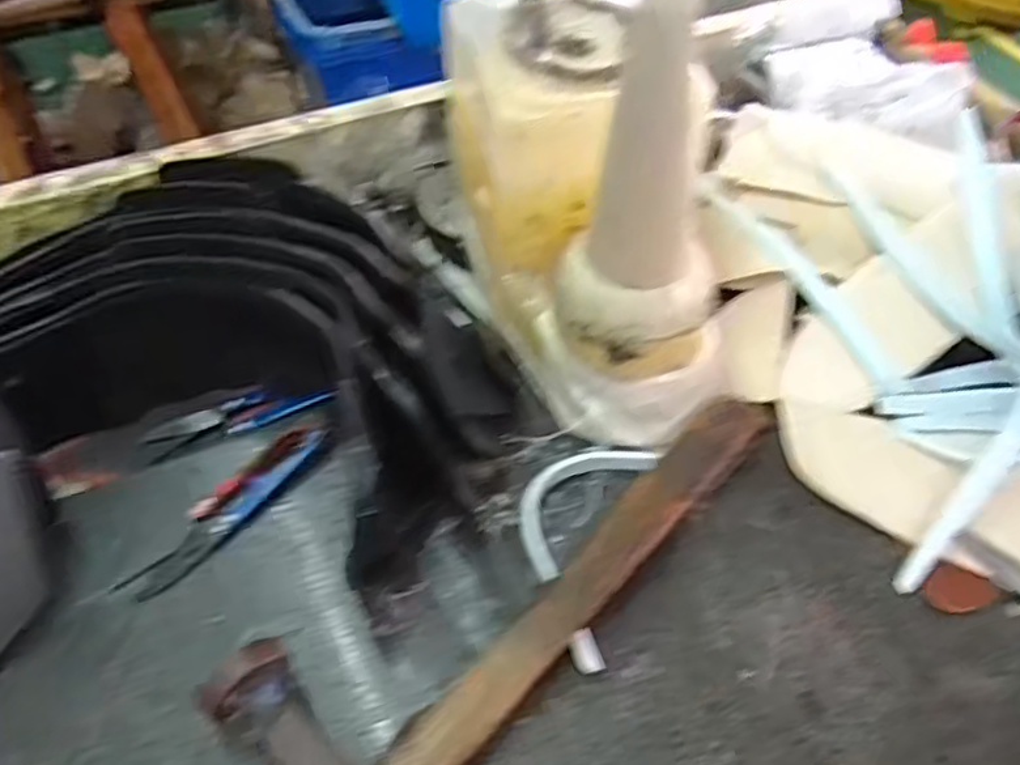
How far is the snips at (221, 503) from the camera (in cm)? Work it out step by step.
Opposite edges: (135, 595), (327, 430)
True span ≈ 11.0 cm
Span in the image = √((327 − 135)² + (595 − 430)²) = 253 px
Focal length ≈ 800 px
Depth = focal length × true span / span in the image = 800 × 11.0 / 253 = 34.8 cm
